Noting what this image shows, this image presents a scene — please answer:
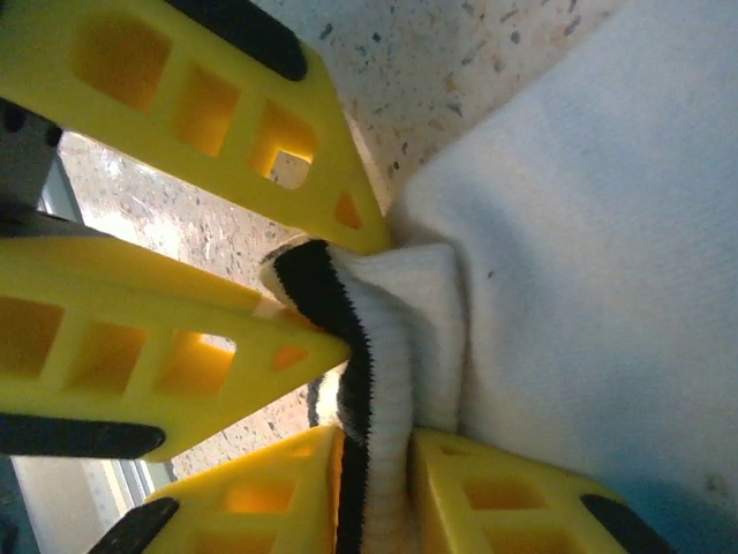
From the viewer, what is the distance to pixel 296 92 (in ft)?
0.22

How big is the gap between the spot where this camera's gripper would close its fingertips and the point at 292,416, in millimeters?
52

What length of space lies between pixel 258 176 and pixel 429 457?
53 millimetres

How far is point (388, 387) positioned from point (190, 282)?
3.8 cm

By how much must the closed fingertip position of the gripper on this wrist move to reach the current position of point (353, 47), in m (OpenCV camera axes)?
(-0.005, -0.084, 0.002)

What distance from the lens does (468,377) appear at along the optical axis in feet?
0.26

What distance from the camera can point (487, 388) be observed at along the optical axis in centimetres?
7.7

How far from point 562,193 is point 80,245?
0.248ft

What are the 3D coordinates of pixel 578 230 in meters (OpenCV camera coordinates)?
(0.029, -0.007, 0.064)

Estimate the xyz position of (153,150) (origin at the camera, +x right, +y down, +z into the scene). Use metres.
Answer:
(-0.029, -0.017, 0.059)

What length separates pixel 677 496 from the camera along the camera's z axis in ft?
0.21

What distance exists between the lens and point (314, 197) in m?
0.07

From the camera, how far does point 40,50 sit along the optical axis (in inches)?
2.02

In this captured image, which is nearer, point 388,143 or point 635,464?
point 635,464

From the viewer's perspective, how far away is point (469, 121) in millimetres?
81

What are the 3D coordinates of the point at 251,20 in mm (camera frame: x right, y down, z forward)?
(-16, -36, 62)

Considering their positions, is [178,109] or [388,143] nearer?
[178,109]

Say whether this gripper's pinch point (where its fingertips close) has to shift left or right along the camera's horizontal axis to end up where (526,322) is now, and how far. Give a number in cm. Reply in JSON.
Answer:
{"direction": "right", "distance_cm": 2.3}

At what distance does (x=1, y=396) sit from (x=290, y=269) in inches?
1.70

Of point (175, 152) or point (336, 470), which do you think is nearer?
point (175, 152)

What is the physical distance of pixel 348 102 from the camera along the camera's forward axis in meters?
0.10

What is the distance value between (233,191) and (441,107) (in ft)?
0.14

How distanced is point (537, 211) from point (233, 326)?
0.05 metres

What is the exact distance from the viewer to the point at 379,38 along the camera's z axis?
0.09 metres

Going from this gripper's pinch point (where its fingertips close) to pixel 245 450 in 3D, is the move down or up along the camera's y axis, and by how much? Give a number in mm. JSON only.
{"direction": "down", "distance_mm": 27}
